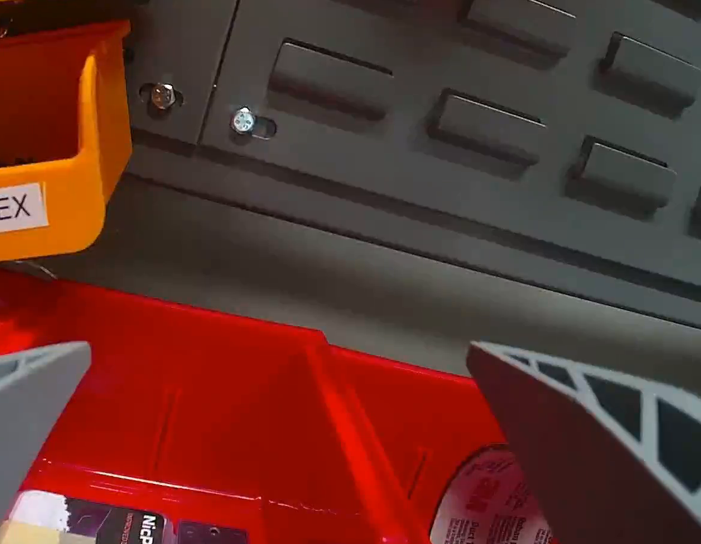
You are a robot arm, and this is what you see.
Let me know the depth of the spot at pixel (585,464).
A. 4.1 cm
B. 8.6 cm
B. 8.6 cm
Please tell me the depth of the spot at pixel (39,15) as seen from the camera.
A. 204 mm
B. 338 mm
A. 204 mm
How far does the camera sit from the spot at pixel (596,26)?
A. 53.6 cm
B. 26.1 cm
B. 26.1 cm
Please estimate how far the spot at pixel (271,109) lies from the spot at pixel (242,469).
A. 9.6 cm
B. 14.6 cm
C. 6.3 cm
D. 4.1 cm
B. 14.6 cm
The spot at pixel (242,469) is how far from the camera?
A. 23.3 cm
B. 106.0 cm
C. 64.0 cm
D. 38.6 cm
A. 23.3 cm
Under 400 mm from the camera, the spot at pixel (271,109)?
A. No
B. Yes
B. Yes
